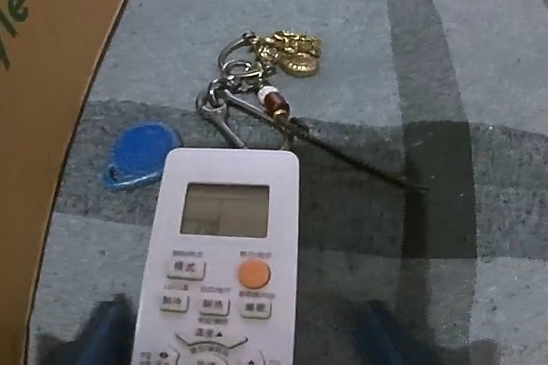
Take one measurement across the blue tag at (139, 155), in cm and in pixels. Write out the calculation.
True span ≈ 3.2 cm
Opposite edges: (118, 189), (161, 122)
Span in pixels = √((161 - 118)² + (189 - 122)²) = 80 px
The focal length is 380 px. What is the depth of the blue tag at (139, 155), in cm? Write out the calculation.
Distance = focal length × true span / span in pixels = 380 × 3.2 / 80 = 15.2 cm
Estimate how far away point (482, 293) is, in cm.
10.9
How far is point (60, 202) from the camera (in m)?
0.141
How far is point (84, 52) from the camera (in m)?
0.151
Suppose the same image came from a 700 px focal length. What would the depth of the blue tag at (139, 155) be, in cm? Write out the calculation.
Distance = focal length × true span / span in pixels = 700 × 3.2 / 80 = 28.0 cm
